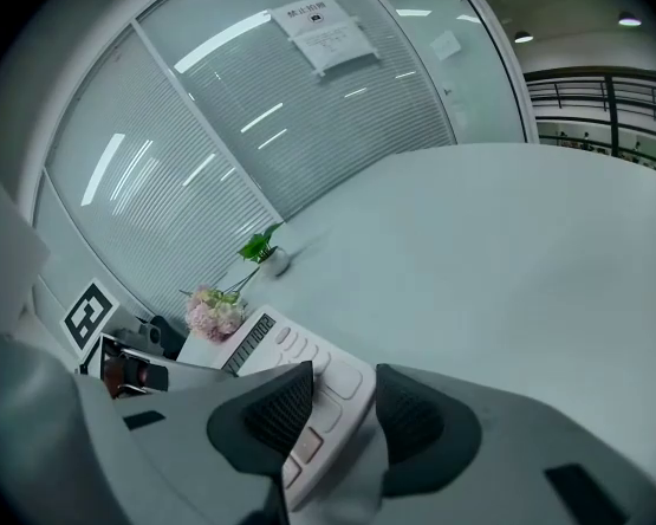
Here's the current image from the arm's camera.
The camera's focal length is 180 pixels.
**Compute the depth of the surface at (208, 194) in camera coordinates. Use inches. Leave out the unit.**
30.4

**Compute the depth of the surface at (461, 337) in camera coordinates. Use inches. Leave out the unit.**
3.6

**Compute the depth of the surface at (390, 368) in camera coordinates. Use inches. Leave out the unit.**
3.6

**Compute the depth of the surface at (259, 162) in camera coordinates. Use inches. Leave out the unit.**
30.1

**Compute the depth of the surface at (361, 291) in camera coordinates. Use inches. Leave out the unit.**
7.3

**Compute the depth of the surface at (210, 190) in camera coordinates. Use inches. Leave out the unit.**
30.2

